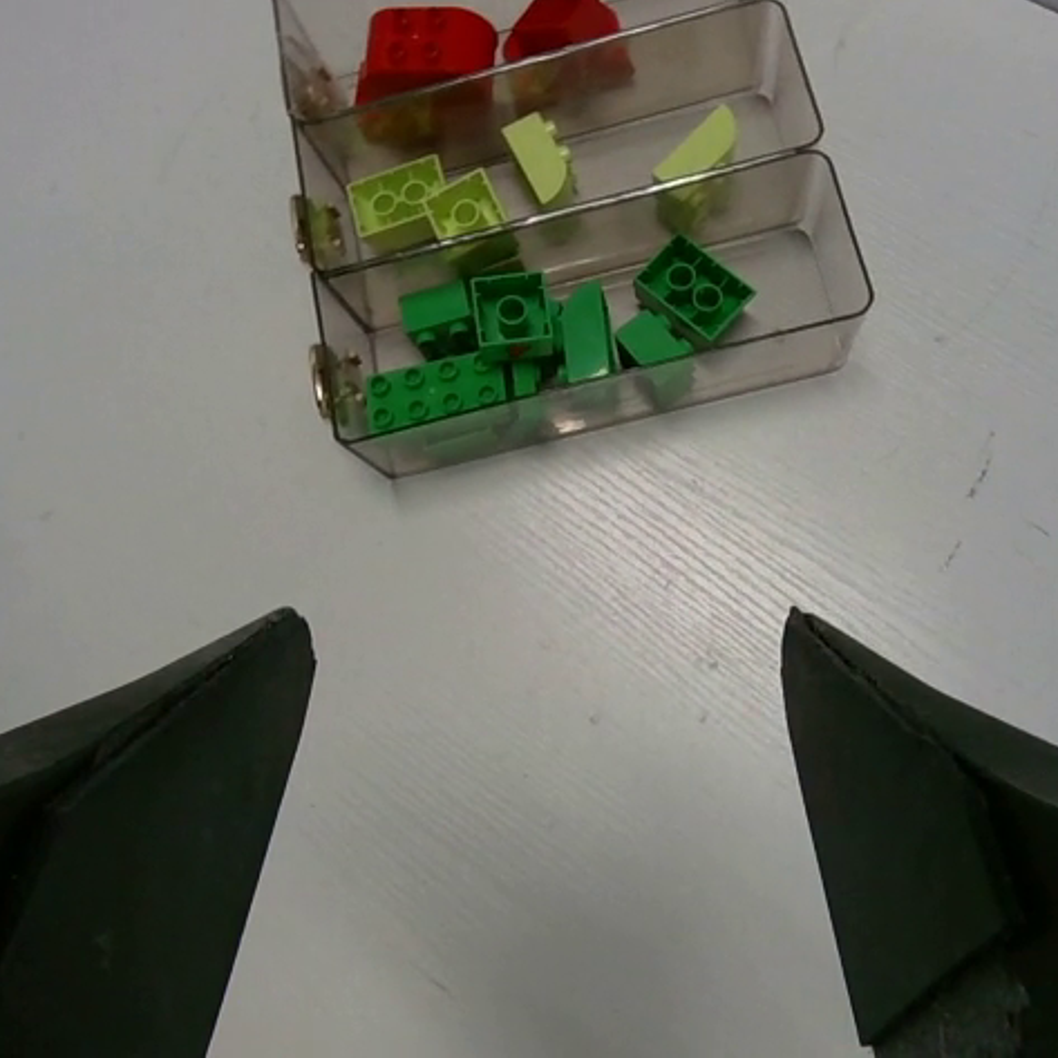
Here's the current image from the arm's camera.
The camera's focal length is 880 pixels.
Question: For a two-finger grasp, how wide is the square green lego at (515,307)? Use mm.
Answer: I'd say 32 mm.

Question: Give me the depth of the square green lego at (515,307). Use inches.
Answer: The square green lego at (515,307) sits about 15.1 in away.

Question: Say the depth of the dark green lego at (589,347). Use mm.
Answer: Looks like 385 mm.

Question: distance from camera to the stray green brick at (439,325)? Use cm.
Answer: 40.0 cm.

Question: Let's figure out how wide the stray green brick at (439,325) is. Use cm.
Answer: My estimate is 3.2 cm.

